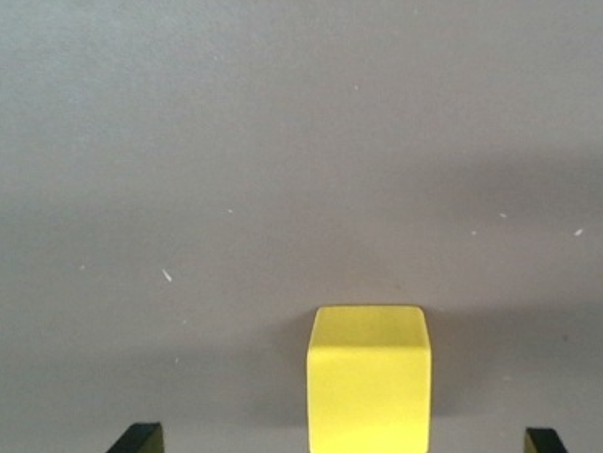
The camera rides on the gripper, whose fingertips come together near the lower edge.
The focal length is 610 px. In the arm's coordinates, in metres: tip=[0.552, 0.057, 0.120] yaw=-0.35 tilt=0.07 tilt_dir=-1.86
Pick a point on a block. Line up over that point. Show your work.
Block: pixel (369, 382)
Going straight down, the gripper lands at: (362, 296)
Offset right in the picture ≈ 0.004 m
Offset up in the picture ≈ -0.022 m
Picture right, in the arm's axes = (cos(yaw), sin(yaw)) = (cos(-0.35), sin(-0.35)) = (0.939, -0.343)
Picture up, in the arm's axes = (-sin(yaw), cos(yaw)) = (0.343, 0.939)
Move = offset right · picture right + offset up · picture up = 0.004 · (0.939, -0.343) + (-0.022) · (0.343, 0.939) = (-0.004, -0.022) m
New position = tip + move = (0.552, 0.057) + (-0.004, -0.022) = (0.548, 0.035) m
Length of the move = √((-0.004)² + (-0.022)²) = 0.022 m
Lined up before the move (within 0.02 m)? 0.022 ≥ 0.02, so no
